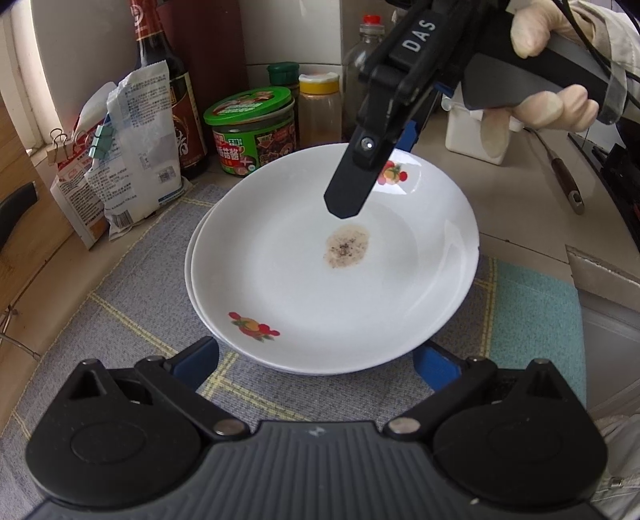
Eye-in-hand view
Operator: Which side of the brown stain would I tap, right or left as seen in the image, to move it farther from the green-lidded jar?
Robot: left
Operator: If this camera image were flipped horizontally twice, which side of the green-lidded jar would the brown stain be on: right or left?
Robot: right
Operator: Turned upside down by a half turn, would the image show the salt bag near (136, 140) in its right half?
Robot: yes
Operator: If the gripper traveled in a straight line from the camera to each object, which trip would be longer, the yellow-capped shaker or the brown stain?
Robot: the yellow-capped shaker
